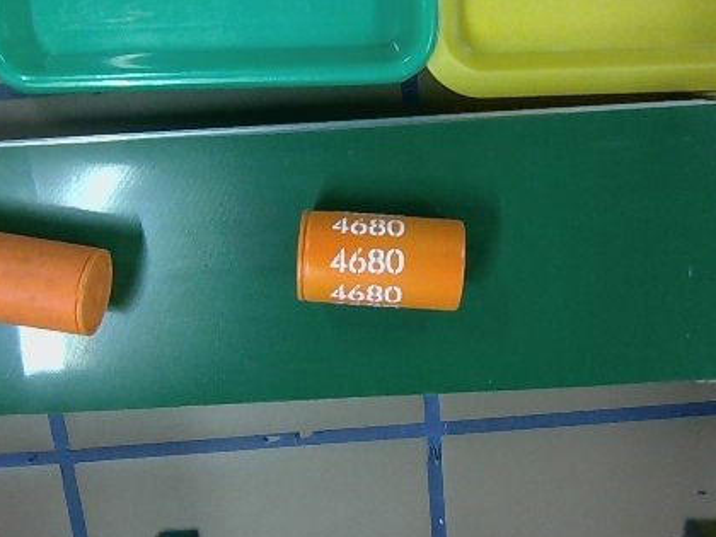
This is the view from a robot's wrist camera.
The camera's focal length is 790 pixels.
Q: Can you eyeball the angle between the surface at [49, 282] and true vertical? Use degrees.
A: approx. 72°
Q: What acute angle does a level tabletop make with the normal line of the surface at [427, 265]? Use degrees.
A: approx. 79°
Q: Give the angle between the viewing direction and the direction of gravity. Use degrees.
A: approx. 15°
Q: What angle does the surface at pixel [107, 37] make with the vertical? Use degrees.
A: approx. 89°
